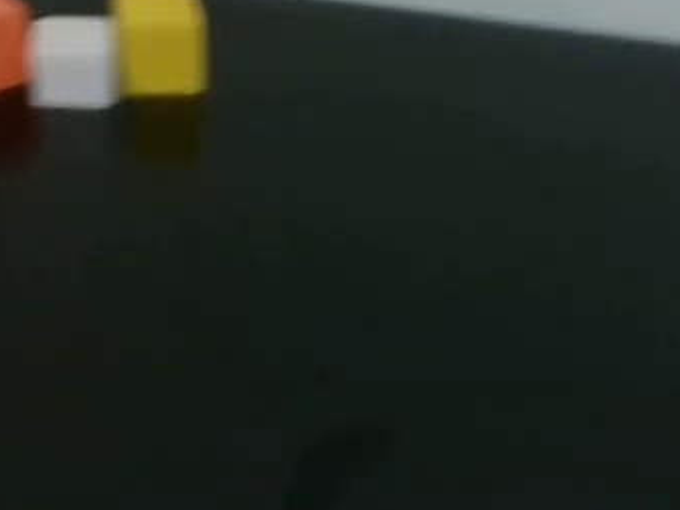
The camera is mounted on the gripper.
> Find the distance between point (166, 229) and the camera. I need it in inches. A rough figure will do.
That's 18 inches.
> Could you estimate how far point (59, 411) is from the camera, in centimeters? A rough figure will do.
Maybe 38 centimeters.
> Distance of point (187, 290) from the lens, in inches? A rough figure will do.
That's 17 inches.
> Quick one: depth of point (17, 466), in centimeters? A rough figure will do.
It's 37 centimeters away.
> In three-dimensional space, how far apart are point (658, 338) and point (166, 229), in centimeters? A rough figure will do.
Close to 19 centimeters.
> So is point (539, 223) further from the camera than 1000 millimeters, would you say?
No.
